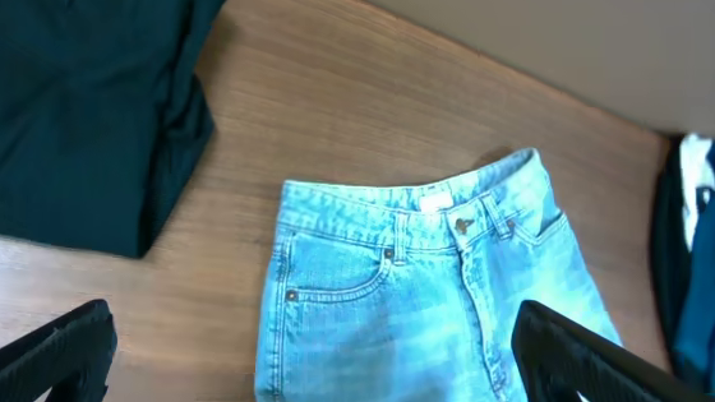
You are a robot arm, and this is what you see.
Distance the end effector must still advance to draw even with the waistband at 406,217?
Around 27.7 cm forward.
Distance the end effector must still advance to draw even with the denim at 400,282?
Around 23.4 cm forward.
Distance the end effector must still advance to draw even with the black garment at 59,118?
Around 19.2 cm forward.
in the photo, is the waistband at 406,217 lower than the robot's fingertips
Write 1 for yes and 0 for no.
0.
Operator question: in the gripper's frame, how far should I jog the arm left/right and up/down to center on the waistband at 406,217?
The gripper should go 8.8 cm right and 14.5 cm down.
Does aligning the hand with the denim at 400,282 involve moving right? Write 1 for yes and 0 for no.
1
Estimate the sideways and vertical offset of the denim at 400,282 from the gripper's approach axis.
To line the gripper up with the denim at 400,282 in its own frame, it should move 7.8 cm right and 19.0 cm down.
